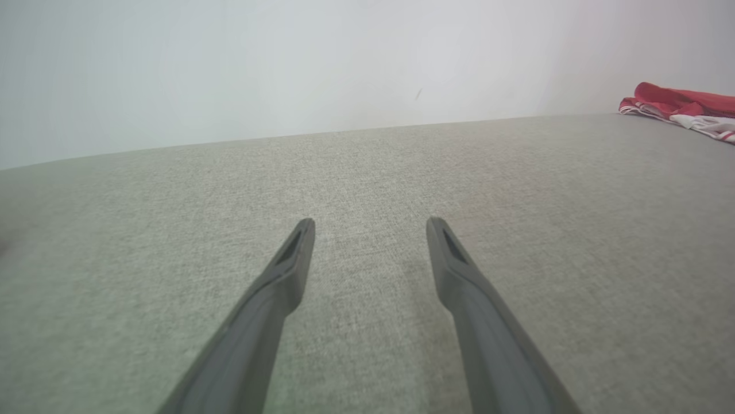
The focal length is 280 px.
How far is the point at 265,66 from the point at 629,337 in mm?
441

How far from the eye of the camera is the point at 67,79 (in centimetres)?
31.9

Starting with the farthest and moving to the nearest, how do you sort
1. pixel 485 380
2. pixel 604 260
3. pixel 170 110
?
pixel 170 110, pixel 604 260, pixel 485 380

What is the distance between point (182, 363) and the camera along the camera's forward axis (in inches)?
3.49

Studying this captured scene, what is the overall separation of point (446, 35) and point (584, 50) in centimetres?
28.9

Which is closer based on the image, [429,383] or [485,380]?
[485,380]

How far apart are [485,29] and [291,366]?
0.521m

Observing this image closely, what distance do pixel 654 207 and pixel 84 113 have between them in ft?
1.926

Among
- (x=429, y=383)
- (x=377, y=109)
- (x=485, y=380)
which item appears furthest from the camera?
(x=377, y=109)

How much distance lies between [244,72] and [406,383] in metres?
0.419

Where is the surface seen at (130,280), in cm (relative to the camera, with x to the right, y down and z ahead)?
(-9.9, 2.6, 11.3)

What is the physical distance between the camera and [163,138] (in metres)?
0.389

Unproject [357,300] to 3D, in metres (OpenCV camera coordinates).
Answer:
(-0.004, 0.031, 0.106)

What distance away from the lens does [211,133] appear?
0.402 m

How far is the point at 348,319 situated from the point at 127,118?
0.444m

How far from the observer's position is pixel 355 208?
0.156m

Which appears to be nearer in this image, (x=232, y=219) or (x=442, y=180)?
(x=232, y=219)

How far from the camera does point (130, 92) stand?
346mm

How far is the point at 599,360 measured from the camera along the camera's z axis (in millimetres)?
90

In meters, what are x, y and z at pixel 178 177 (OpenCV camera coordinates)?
(-0.131, -0.029, 0.189)

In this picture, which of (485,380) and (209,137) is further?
(209,137)

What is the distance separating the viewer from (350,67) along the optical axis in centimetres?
40.3

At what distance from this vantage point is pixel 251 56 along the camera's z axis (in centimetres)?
36.2
